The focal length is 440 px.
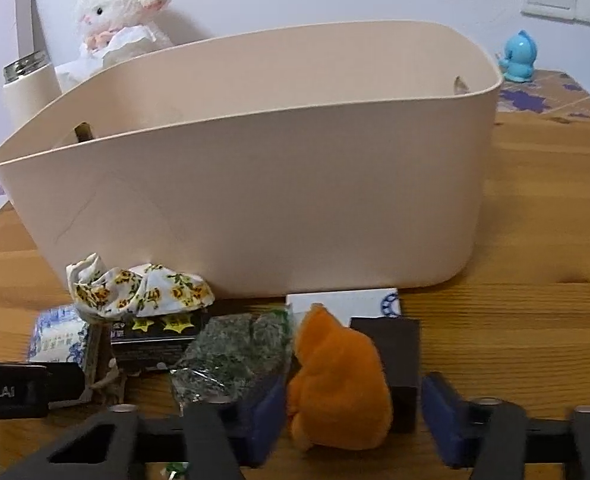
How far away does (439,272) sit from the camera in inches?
8.91

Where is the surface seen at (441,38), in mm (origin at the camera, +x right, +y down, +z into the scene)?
(103, -153, 295)

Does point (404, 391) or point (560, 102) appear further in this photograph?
point (560, 102)

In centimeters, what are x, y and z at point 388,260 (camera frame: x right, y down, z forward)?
(4.7, 1.0, 21.9)

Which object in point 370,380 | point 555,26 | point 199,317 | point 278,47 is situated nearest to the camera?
point 370,380

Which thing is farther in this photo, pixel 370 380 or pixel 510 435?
pixel 370 380

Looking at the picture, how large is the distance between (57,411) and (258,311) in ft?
0.44

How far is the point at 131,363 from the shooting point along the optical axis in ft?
0.71

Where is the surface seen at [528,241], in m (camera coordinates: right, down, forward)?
(0.152, -0.001, 0.262)

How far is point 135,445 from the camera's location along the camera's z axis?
0.251ft

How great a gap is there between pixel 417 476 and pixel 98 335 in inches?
7.62

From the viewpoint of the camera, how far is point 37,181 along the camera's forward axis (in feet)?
0.68

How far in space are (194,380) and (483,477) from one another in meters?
0.16

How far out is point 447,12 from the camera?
55.1cm

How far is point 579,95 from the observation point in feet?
1.55

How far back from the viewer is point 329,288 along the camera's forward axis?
0.776 feet

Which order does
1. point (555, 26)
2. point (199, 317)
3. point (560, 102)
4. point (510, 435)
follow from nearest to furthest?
point (510, 435)
point (199, 317)
point (560, 102)
point (555, 26)

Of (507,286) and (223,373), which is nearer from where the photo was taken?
(223,373)

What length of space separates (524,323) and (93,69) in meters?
0.55

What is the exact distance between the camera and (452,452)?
87mm

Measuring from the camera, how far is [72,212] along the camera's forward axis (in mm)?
219

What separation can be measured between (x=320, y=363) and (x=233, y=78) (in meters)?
0.28

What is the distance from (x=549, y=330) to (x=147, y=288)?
0.21m
